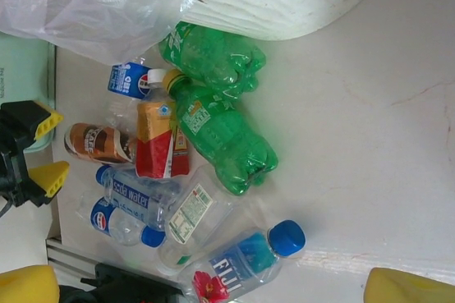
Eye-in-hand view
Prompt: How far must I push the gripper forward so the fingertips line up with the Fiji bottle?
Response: Around 0.167 m forward.

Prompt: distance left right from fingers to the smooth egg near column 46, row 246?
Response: I'd need a view that shows the smooth egg, and this one doesn't.

